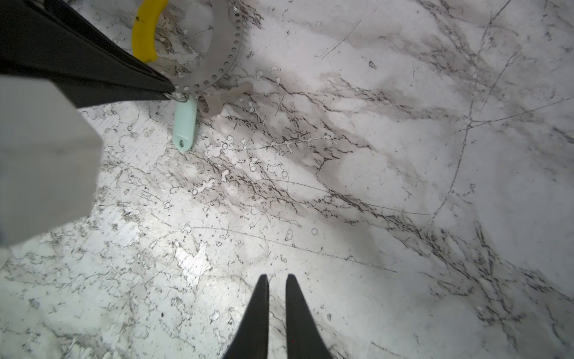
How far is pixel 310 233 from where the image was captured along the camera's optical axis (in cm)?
17.5

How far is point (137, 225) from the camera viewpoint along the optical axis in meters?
0.180

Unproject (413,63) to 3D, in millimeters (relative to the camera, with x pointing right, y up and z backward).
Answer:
(128, 96, -188)

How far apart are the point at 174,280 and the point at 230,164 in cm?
10.5

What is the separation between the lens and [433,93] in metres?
0.184

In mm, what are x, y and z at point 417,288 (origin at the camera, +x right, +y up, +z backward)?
(117, -91, -168)

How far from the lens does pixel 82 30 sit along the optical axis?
118 millimetres

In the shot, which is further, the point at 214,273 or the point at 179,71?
the point at 179,71

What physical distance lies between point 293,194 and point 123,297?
16.9cm

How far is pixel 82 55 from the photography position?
0.095m

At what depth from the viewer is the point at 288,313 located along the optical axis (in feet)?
0.236

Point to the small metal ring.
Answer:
(179, 96)

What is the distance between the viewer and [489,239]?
0.170 meters

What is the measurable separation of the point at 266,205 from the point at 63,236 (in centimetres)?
18.5

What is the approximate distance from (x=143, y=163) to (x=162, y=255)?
0.080 metres

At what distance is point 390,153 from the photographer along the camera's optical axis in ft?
0.590
